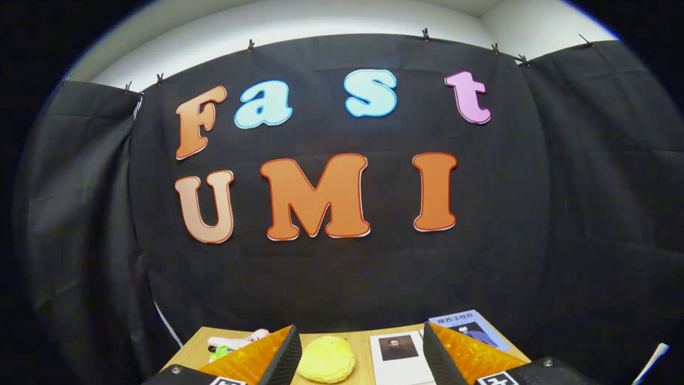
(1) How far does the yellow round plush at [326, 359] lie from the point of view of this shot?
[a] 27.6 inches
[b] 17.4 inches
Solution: b
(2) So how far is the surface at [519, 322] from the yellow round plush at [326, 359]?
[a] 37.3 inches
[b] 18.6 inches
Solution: a
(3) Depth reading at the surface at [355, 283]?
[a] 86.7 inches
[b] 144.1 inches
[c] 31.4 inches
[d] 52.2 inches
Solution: c
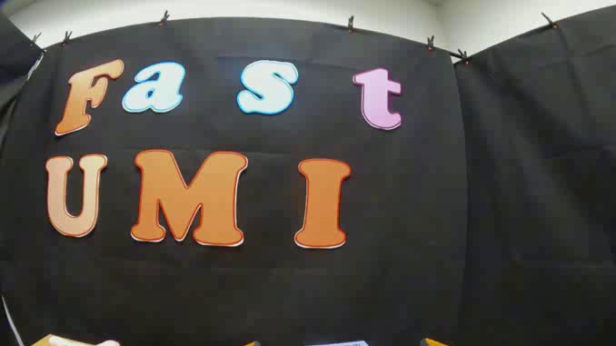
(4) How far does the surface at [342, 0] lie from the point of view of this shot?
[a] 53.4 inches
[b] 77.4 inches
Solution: a
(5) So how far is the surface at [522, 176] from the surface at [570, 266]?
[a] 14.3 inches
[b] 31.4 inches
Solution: a
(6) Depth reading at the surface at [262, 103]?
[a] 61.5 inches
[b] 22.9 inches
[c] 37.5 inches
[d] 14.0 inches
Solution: c
